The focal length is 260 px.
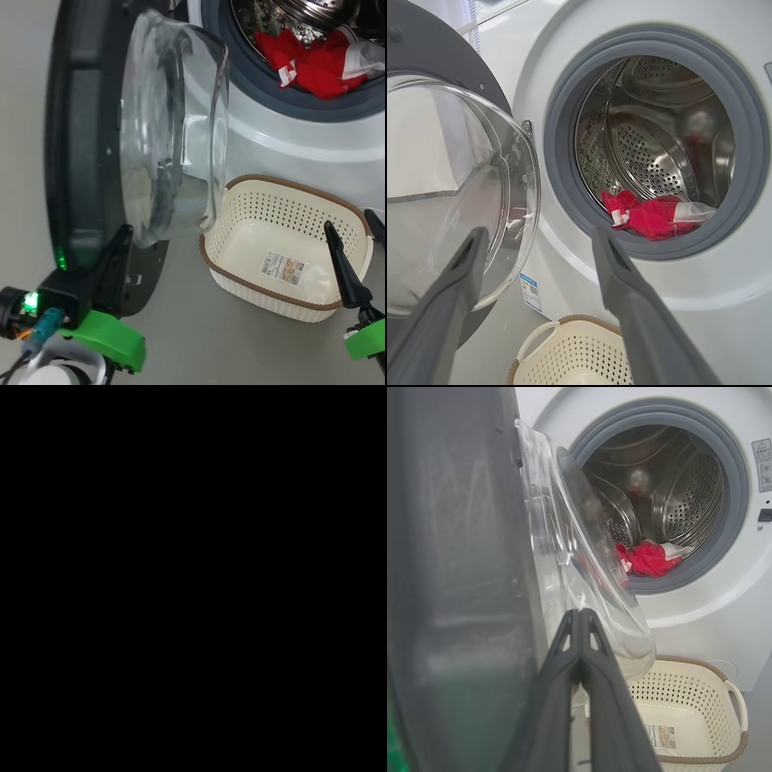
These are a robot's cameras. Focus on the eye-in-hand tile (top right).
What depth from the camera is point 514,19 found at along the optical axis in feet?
1.42

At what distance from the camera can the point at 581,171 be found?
582mm

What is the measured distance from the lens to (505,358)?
0.59m

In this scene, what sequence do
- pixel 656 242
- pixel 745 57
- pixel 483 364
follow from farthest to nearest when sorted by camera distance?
pixel 483 364, pixel 656 242, pixel 745 57

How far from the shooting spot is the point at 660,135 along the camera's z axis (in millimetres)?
753

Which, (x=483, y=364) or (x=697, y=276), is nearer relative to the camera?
(x=697, y=276)

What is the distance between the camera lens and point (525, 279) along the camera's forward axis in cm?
67.6

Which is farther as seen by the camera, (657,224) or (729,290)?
(657,224)

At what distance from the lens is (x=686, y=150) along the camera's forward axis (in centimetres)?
72.4

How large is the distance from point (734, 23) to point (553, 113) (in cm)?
26.3

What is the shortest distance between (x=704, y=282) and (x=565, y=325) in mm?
282

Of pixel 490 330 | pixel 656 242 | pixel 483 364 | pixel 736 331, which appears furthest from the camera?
pixel 490 330

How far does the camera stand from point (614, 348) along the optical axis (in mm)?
520

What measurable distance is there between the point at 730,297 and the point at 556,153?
1.148 feet

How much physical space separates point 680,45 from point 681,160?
44.0 centimetres

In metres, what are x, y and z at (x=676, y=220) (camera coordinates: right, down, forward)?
(0.161, 0.048, 0.477)

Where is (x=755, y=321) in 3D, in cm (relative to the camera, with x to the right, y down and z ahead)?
(22.4, 16.6, 36.1)

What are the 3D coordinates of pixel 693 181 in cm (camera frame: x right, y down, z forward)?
(28.6, -2.8, 73.2)

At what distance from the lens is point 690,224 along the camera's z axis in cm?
46.1

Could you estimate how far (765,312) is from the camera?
34.9cm

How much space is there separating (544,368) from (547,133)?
465 millimetres

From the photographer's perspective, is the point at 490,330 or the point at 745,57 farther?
the point at 490,330

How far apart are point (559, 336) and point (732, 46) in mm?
536
